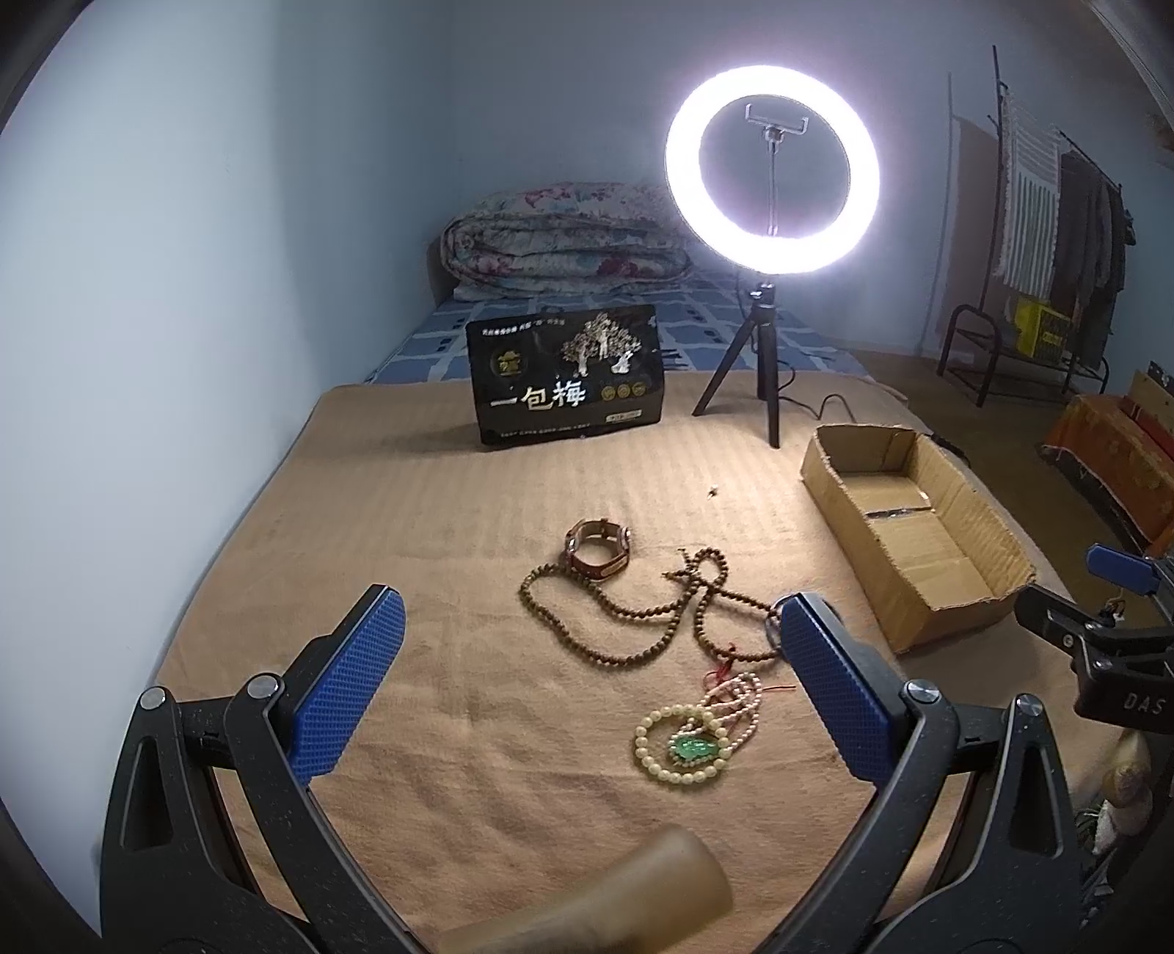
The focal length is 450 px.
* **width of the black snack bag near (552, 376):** 15.1 cm
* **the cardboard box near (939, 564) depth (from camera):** 34.8 cm
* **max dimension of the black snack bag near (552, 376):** 23.6 cm
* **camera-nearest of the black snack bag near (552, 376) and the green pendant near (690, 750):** The green pendant
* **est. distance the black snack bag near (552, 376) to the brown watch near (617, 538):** 22.6 cm
